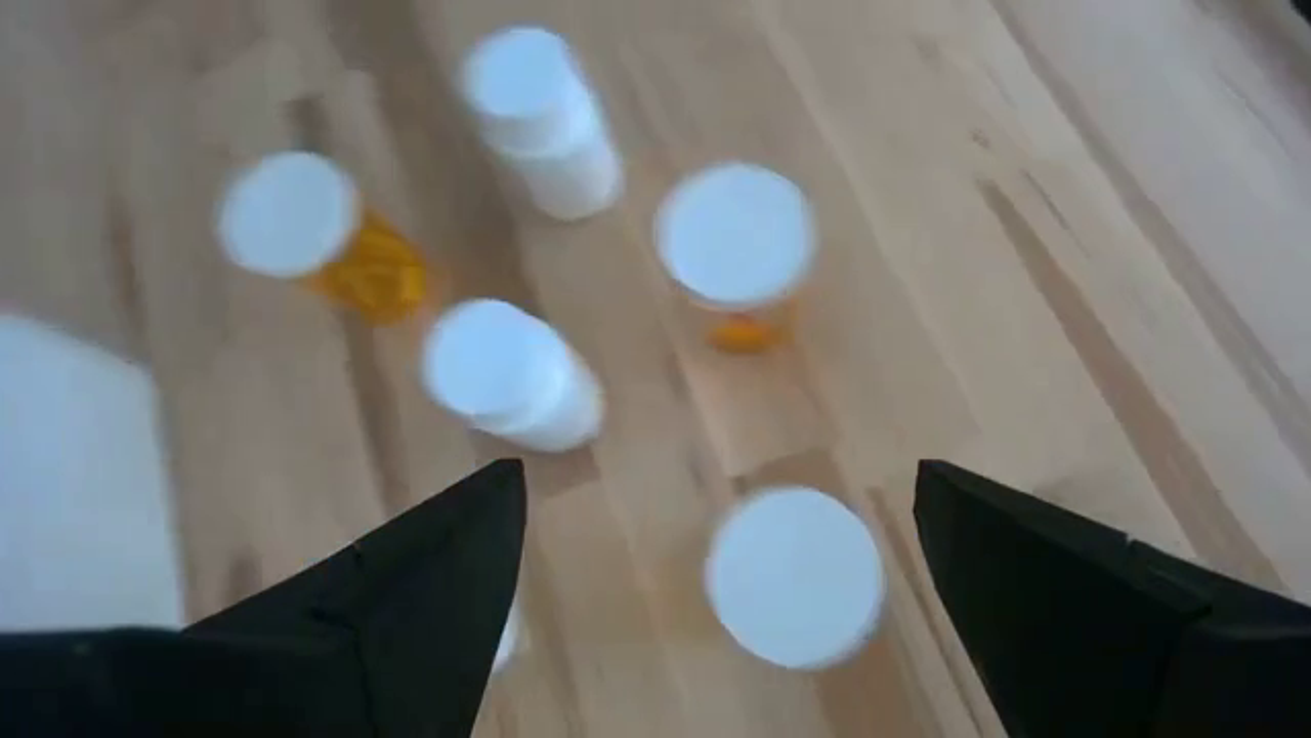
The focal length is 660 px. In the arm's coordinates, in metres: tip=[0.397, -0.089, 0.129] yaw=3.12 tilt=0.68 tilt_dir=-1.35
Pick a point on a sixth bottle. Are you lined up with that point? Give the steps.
Sixth bottle: pixel (797, 575)
Where the gripper would land if lowered straight down: (756, 519)
Offset right in the picture ≈ 0.010 m
Offset up in the picture ≈ -0.014 m
Picture right, in the arm's axes = (cos(yaw), sin(yaw)) = (cos(3.12), sin(3.12)) = (-1.000, 0.022)
Picture up, in the arm's axes = (-sin(yaw), cos(yaw)) = (-0.022, -1.000)
Move = offset right × picture right + offset up × picture up = 0.010 × (-1.000, 0.022) + (-0.014) × (-0.022, -1.000) = (-0.010, 0.014) m
Target = tip + move = (0.397, -0.089) + (-0.010, 0.014) = (0.387, -0.075) m
Length of the move = √((-0.010)² + 0.014²) = 0.017 m
Lined up (within 0.02 m)? 0.017 < 0.02, so yes
